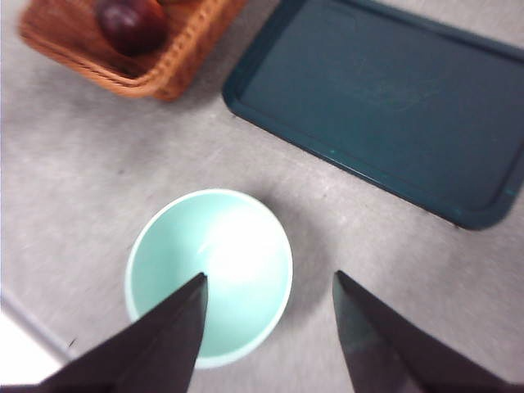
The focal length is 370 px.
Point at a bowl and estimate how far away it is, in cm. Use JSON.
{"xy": [221, 233], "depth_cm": 31.7}
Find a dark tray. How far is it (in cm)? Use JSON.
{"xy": [408, 100], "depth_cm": 32.2}
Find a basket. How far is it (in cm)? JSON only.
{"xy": [59, 28], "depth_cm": 38.7}
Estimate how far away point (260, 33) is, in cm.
37.4
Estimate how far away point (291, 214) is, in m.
0.315
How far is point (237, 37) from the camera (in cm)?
38.4
